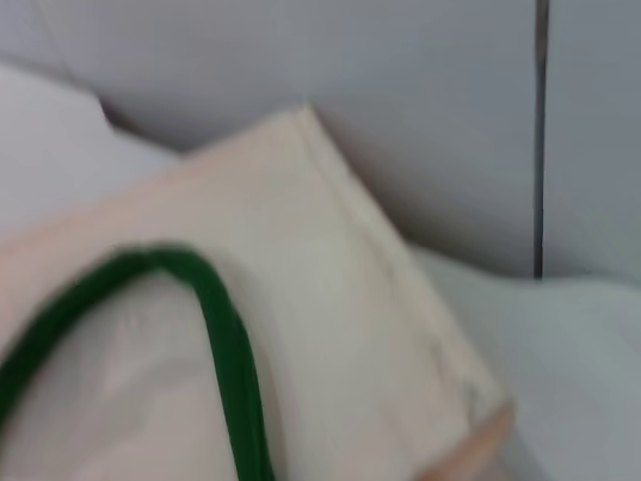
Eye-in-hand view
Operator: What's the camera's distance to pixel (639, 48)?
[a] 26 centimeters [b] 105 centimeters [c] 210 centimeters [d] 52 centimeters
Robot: a
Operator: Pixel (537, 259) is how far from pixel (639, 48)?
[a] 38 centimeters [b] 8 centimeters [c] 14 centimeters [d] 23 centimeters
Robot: c
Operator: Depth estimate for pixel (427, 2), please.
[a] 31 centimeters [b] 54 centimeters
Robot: a
